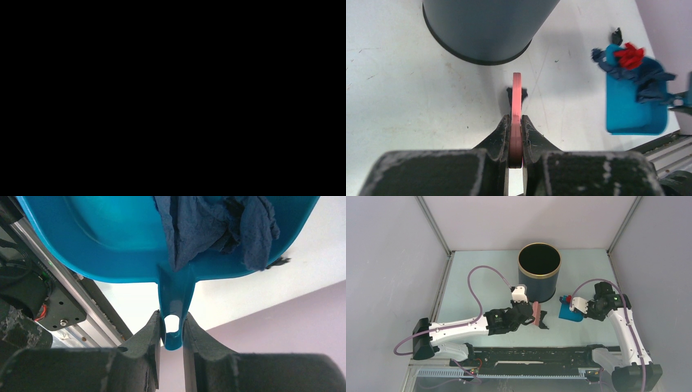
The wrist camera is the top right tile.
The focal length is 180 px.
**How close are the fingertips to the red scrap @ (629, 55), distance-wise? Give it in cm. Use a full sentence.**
Right now, the red scrap @ (629, 55) is 19.3 cm from the gripper tips.

